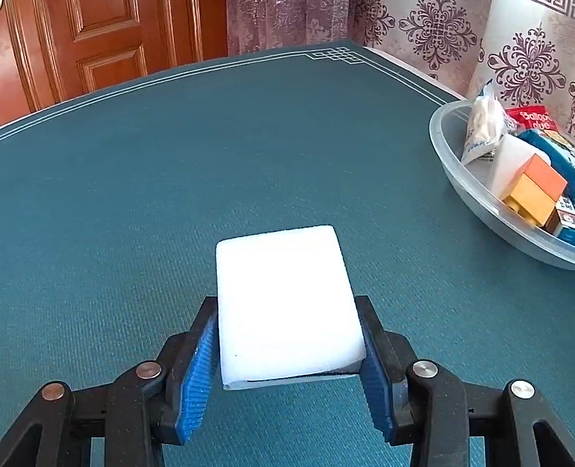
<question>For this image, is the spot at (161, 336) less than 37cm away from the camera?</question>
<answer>Yes.</answer>
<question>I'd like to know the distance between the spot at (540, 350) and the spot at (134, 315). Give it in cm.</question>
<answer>24.1</answer>
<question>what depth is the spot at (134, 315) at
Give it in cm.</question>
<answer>17.2</answer>
